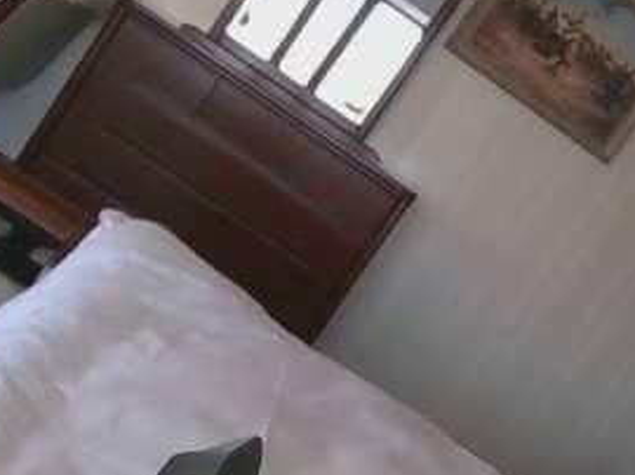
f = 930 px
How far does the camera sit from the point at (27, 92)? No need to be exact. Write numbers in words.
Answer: three hundred forty-three centimetres
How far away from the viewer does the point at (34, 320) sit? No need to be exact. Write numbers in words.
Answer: one hundred thirteen centimetres
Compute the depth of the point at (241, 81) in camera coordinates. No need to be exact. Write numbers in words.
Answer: three hundred three centimetres
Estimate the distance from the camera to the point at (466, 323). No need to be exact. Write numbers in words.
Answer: three hundred sixty-three centimetres
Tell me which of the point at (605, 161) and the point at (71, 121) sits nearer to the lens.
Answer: the point at (71, 121)
